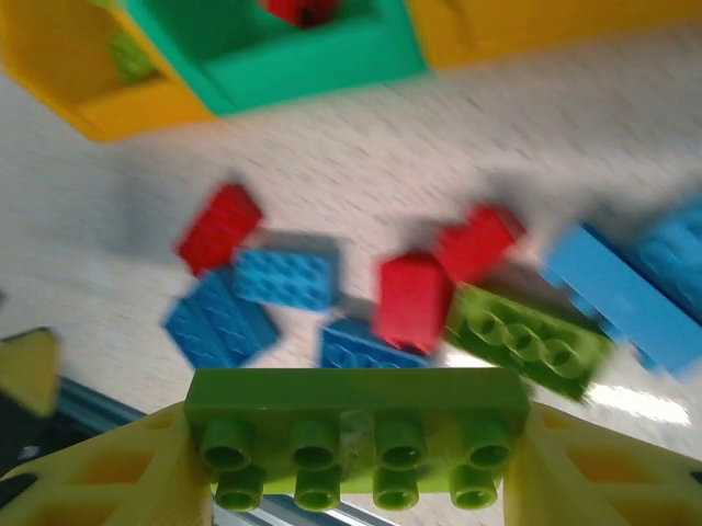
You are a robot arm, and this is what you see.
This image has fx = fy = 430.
The distance from the camera to the table at (527, 143) is 19.0 centimeters.
Of the two, the containers at (318, 66) and the lime green lego at (351, 400), the farther is the containers.
The 3D distance between the loose legos at (411, 301) and the table at (527, 143) comes to 8.8 centimeters.
In this image, the depth of the loose legos at (411, 301) is roughly 19.8 centimeters.
Between point (445, 472) and point (394, 126), the object deeper in the scene is point (394, 126).
